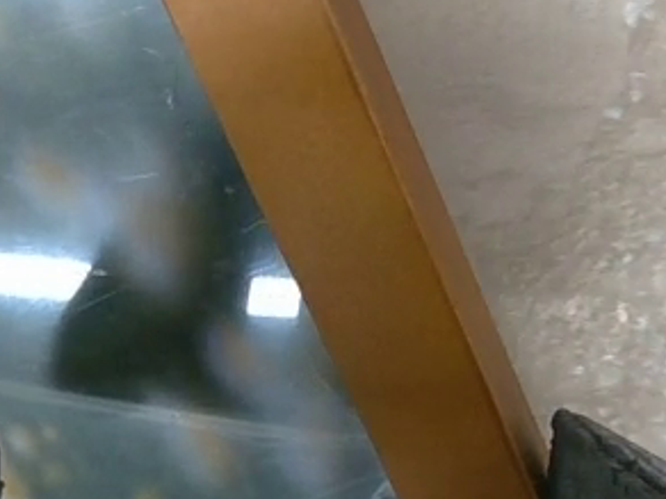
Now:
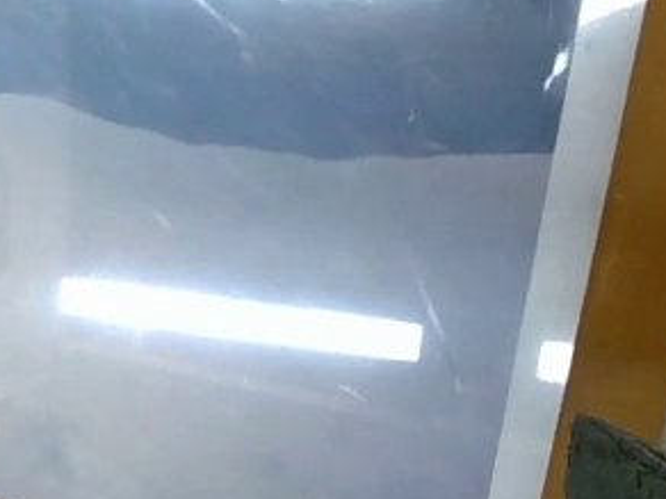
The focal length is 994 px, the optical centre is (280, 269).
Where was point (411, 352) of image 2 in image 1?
out of view
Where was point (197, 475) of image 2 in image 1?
out of view
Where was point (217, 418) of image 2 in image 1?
out of view
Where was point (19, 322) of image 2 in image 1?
out of view
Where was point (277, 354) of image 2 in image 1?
out of view
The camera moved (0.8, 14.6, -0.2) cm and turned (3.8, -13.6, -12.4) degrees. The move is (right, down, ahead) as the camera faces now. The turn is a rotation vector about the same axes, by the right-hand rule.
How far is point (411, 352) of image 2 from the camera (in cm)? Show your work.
Match in image 1: out of view, so can't triangulate
Estimated depth ≈ 21.6 cm
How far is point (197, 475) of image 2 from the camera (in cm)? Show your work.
Match in image 1: out of view, so can't triangulate
Estimated depth ≈ 25.0 cm
